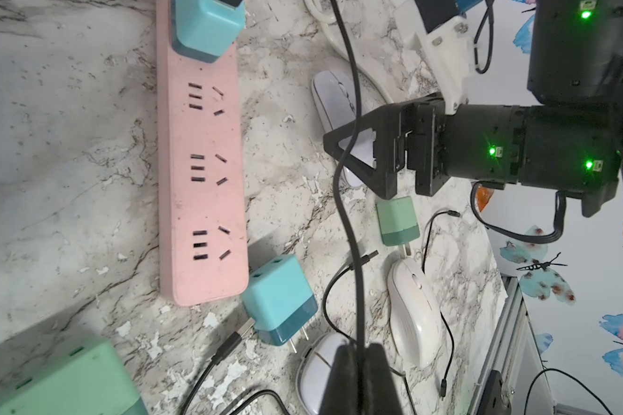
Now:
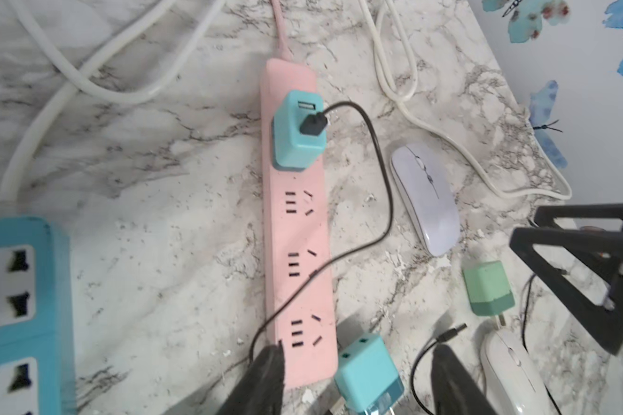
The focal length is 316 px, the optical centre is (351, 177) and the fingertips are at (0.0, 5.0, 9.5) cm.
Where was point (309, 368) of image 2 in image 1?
[214, 283]
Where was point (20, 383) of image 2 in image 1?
out of view
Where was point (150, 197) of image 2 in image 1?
out of view
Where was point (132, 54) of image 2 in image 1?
out of view
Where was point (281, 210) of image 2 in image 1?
[182, 102]
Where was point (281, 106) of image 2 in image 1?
out of view
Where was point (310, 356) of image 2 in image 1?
[216, 270]
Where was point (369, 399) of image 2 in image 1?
[281, 317]
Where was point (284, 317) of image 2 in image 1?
[183, 225]
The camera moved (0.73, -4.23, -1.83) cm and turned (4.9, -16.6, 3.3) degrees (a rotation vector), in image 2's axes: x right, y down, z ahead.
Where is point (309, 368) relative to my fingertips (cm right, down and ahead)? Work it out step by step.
Same point in image 1: (214, 283)
Lens distortion: small, but non-square pixels can throw off triangulation
Estimated depth ≈ 21.1 cm
Right of the camera ≈ -2.9 cm
Down from the camera ≈ 11.9 cm
From the fingertips = (right, down, depth) - fingertips = (-2.9, 11.9, 21.1) - (0.0, 5.0, 9.5) = (-2.9, 6.9, 11.6) cm
Between the fingers? no
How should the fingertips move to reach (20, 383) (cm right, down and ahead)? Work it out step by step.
Same point in image 1: out of view, so can't triangulate
Estimated depth ≈ 14.2 cm
Right of the camera ≈ -15.0 cm
Down from the camera ≈ 8.7 cm
From the fingertips = (right, down, depth) - fingertips = (-15.0, 8.7, 14.2) - (0.0, 5.0, 9.5) = (-15.0, 3.7, 4.7) cm
Between the fingers? no
